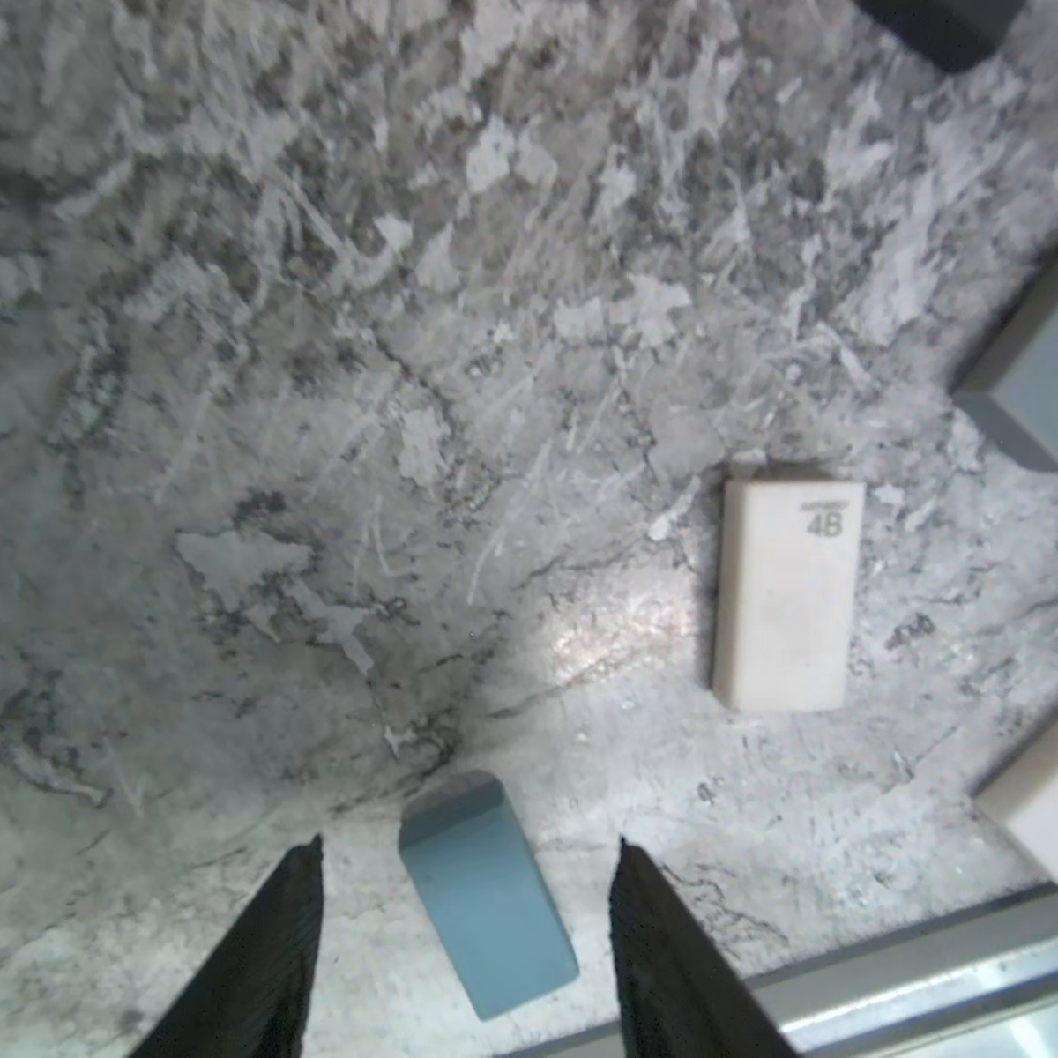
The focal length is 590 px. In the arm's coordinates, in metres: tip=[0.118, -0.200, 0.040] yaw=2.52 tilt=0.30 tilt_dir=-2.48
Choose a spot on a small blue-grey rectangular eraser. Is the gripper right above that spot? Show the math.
Small blue-grey rectangular eraser: at (486, 902)
Spot straight below the gripper: (443, 759)
Offset right in the image ≈ 0.007 m
Offset up in the image ≈ -0.026 m
Image right, in the arm's axes = (cos(yaw), sin(yaw)) = (cos(2.52), sin(2.52)) = (-0.813, 0.582)
Image up, in the arm's axes = (-sin(yaw), cos(yaw)) = (-0.582, -0.813)
Move = offset right · image right + offset up · image up = 0.007 · (-0.813, 0.582) + (-0.026) · (-0.582, -0.813) = (0.009, 0.025) m
Goal = tip + move = (0.118, -0.200) + (0.009, 0.025) = (0.127, -0.175) m
Length of the move = √(0.009² + 0.025²) = 0.027 m
Lined up (within 0.02 m)? 0.027 ≥ 0.02, so no
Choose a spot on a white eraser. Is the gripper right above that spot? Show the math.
White eraser: at (786, 594)
Spot straight below the gripper: (443, 759)
Offset right in the image ≈ 0.066 m
Offset up in the image ≈ 0.036 m
Image right, in the arm's axes = (cos(yaw), sin(yaw)) = (cos(2.52), sin(2.52)) = (-0.813, 0.582)
Image up, in the arm's axes = (-sin(yaw), cos(yaw)) = (-0.582, -0.813)
Move = offset right · image right + offset up · image up = 0.066 · (-0.813, 0.582) + 0.036 · (-0.582, -0.813) = (-0.075, 0.009) m
Goal = tip + move = (0.118, -0.200) + (-0.075, 0.009) = (0.043, -0.191) m
Length of the move = √((-0.075)² + 0.009²) = 0.076 m
Lined up (within 0.02 m)? 0.076 ≥ 0.02, so no
